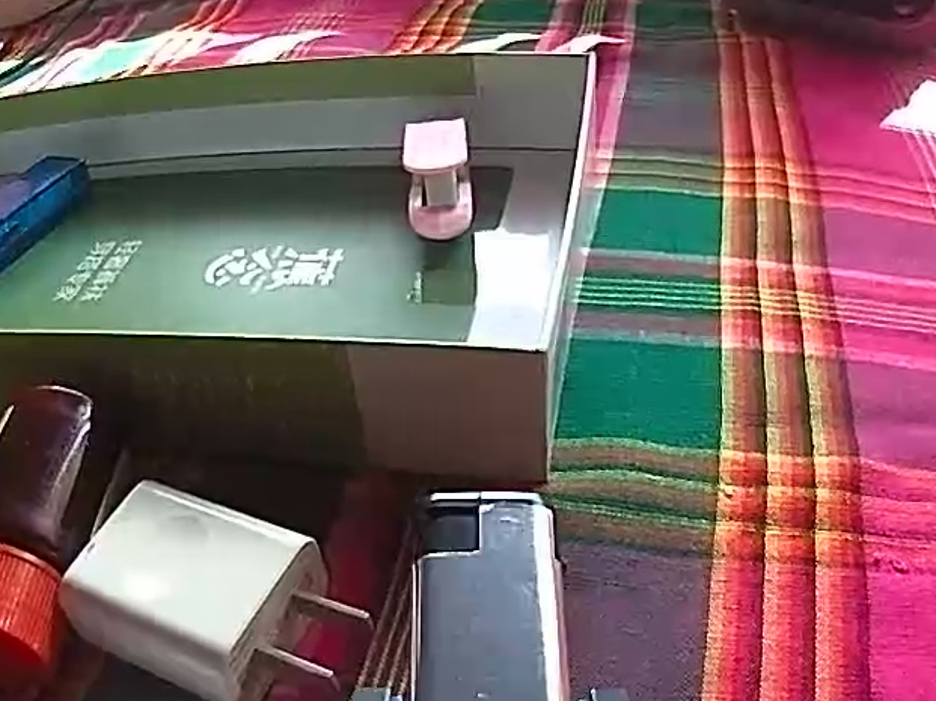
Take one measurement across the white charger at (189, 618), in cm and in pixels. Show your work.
Actual span ≈ 3.4 cm
Edges: (160, 679), (241, 513)
Apparent span = sqrt((241 - 160)^2 + (679 - 513)^2) = 185 px
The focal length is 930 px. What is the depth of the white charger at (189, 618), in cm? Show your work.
Distance = focal length * actual span / apparent span = 930 * 3.4 / 185 = 17.1 cm
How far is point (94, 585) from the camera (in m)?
0.160
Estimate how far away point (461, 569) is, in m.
0.136
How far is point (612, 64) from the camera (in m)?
0.349
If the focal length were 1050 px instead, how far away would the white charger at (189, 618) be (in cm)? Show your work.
Distance = focal length * actual span / apparent span = 1050 * 3.4 / 185 = 19.3 cm
